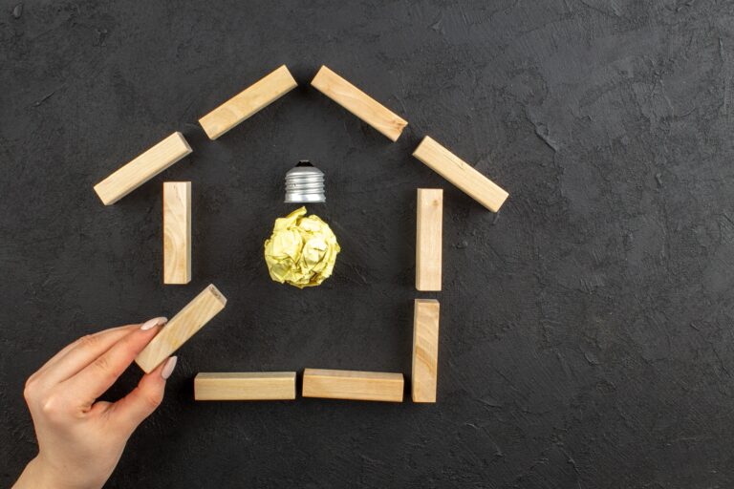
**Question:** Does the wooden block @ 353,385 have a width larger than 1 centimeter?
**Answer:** Yes.

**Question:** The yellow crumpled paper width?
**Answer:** roughly 5.2 centimeters

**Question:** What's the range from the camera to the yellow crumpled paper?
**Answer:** Somewhere near 41.6 centimeters.

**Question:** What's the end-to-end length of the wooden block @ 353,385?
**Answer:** That's around 7.1 centimeters.

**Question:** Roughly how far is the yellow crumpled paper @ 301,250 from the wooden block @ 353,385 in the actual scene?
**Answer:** Around 11.0 centimeters, point to point.

